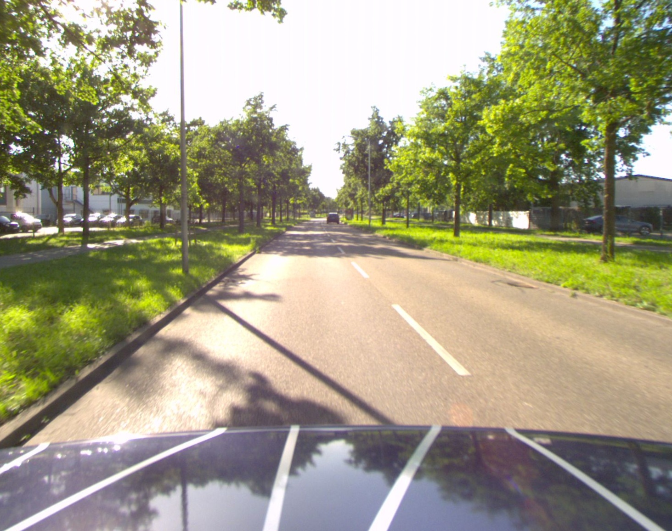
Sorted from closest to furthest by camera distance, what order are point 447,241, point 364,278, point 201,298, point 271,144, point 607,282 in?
1. point 201,298
2. point 607,282
3. point 364,278
4. point 447,241
5. point 271,144

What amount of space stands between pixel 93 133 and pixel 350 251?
13.6 meters

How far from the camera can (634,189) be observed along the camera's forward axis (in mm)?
43063

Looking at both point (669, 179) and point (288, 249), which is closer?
point (288, 249)

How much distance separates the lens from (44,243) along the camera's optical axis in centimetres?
1857

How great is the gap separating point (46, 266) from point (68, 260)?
1.42 meters

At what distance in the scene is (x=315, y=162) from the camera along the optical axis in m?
54.1

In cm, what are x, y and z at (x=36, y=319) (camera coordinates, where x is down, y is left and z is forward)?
(79, 441, 584)

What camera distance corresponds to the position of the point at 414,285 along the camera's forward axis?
9.86 metres

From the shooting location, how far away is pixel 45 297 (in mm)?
6937

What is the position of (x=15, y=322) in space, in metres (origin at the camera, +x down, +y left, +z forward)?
(0.79, 4.47, 5.51)

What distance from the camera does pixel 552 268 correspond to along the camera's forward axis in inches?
453

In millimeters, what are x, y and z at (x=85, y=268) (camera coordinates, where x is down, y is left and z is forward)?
(85, 6990, 11037)

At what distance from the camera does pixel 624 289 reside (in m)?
8.44

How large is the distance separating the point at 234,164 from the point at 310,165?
1178 inches

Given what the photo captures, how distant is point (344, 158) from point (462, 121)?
939 inches

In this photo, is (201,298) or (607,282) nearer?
(201,298)

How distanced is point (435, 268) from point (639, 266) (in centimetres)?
515

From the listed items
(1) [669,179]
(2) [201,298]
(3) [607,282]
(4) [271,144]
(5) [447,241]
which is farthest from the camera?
(1) [669,179]

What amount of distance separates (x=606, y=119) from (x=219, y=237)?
2019 cm

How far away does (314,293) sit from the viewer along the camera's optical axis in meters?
8.79

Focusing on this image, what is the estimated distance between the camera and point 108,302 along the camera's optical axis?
697 centimetres

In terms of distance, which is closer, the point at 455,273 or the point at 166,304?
the point at 166,304
